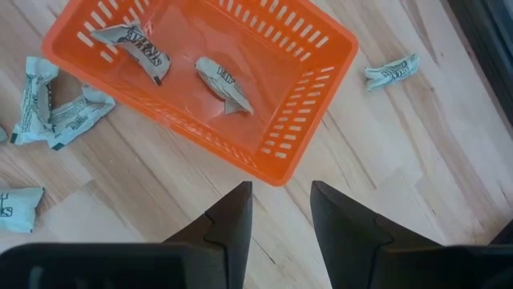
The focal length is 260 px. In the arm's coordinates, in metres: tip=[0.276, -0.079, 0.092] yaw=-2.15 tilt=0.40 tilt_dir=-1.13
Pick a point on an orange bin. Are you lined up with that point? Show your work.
Orange bin: pixel (276, 164)
Where the gripper would land: (257, 174)
Gap right in the image ≈ 0.018 m
Gap up in the image ≈ 0.004 m
Image right, in the arm's axes = (cos(yaw), sin(yaw)) = (cos(-2.15), sin(-2.15)) = (-0.547, -0.837)
Image up, in the arm's axes = (-sin(yaw), cos(yaw)) = (0.837, -0.547)
Move = gap right × image right + gap up × image up = 0.018 × (-0.547, -0.837) + 0.004 × (0.837, -0.547) = (-0.006, -0.017) m
Goal = tip + move = (0.276, -0.079) + (-0.006, -0.017) = (0.270, -0.096) m
Distance to move = √((-0.006)² + (-0.017)²) = 0.018 m
Lined up (within 0.02 m)? 0.018 < 0.02, so yes
